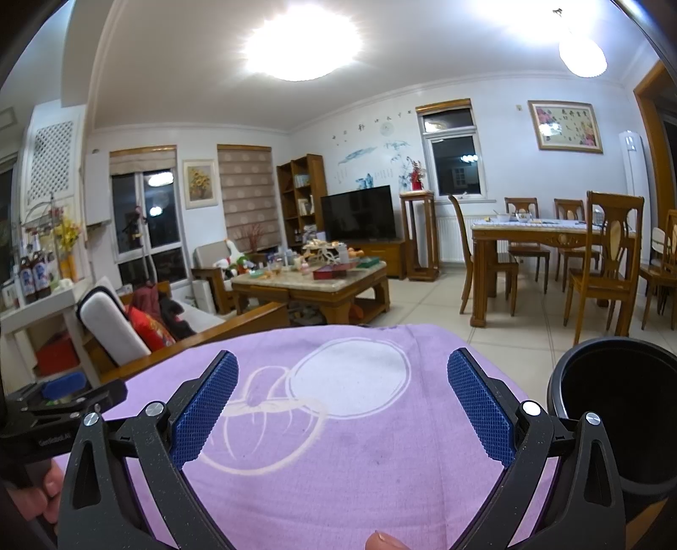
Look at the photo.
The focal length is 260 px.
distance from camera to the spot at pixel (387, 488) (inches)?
5.9 in.
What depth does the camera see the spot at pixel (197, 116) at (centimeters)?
307.6 cm.
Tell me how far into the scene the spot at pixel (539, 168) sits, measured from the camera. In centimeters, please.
249.9 cm.
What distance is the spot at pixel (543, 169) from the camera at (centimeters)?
246.1 cm.
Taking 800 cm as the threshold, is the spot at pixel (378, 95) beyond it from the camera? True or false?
False.
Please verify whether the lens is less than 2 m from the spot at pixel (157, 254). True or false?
False.
